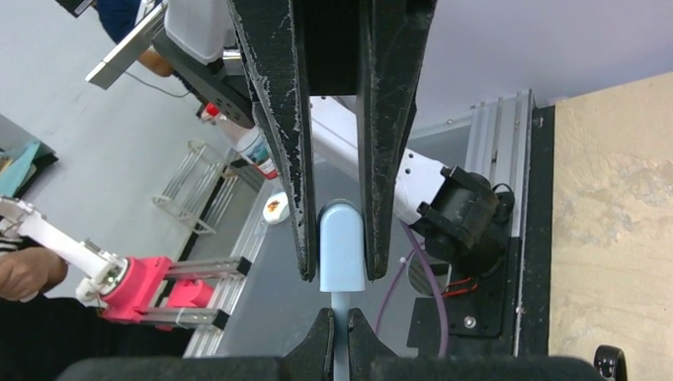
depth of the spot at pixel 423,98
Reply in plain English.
The depth is 74.0 centimetres.
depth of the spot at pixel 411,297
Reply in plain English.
The depth is 56.5 centimetres.
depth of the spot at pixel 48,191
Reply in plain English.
The depth is 209.5 centimetres.
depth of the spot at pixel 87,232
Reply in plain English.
The depth is 220.6 centimetres.
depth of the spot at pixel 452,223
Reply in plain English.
The depth is 43.2 centimetres.
